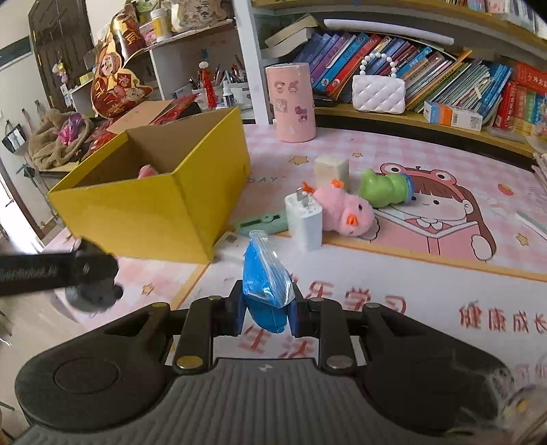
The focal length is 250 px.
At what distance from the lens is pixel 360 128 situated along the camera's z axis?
559 millimetres

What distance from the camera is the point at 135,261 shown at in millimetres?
315

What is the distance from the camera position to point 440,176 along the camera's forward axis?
36.2 centimetres

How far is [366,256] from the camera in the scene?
0.266 m

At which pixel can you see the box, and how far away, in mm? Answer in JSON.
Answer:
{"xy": [143, 212], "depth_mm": 253}

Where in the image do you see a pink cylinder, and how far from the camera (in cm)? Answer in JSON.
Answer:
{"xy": [291, 102], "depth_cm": 46.2}

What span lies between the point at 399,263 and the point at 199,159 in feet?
0.799

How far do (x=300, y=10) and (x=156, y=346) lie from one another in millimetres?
750

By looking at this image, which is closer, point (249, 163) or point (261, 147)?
point (249, 163)

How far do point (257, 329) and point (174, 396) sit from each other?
0.188 meters

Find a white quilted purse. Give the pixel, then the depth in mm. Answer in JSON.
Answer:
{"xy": [377, 92], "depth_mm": 477}

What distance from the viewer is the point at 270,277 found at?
11.9 centimetres

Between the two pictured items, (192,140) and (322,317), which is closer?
(322,317)

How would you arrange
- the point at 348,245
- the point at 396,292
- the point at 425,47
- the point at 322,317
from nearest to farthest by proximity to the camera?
the point at 322,317, the point at 396,292, the point at 348,245, the point at 425,47

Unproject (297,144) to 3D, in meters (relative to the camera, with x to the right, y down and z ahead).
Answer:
(0.072, -0.173, 0.512)

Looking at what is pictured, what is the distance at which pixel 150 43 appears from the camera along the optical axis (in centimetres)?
68.3

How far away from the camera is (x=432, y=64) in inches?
16.08

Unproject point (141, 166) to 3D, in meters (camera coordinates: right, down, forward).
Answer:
(-0.249, -0.123, 0.468)

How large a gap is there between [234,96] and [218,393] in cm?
82.6

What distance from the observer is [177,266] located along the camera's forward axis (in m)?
0.298

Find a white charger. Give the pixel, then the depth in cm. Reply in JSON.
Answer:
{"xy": [304, 219], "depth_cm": 25.4}
